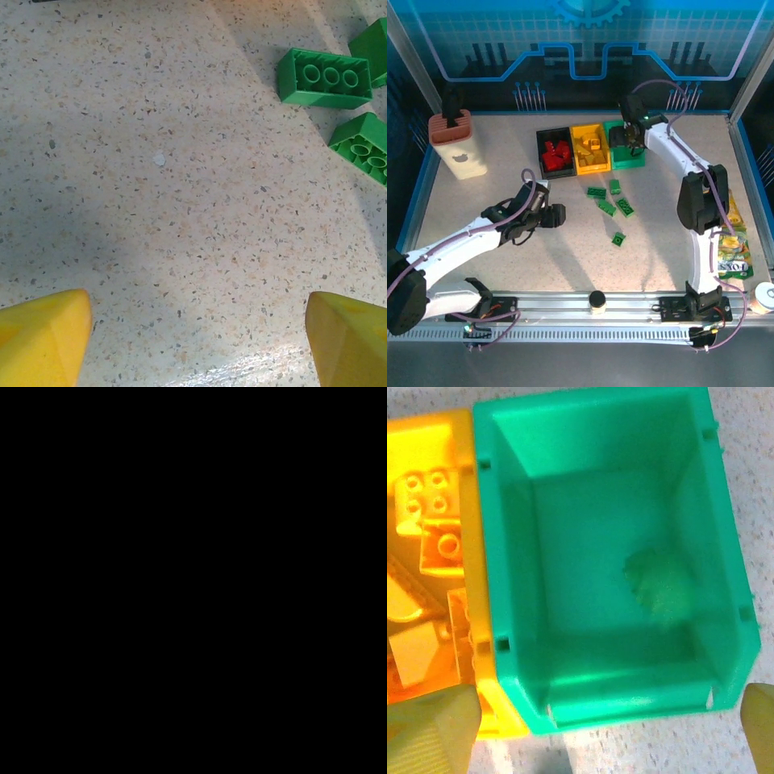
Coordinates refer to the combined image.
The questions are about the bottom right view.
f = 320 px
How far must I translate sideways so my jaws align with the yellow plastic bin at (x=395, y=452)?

121 mm left

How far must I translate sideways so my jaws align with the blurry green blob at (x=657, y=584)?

32 mm right

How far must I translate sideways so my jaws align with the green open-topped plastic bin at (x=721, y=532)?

53 mm right

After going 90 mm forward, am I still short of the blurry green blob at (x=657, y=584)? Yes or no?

Yes

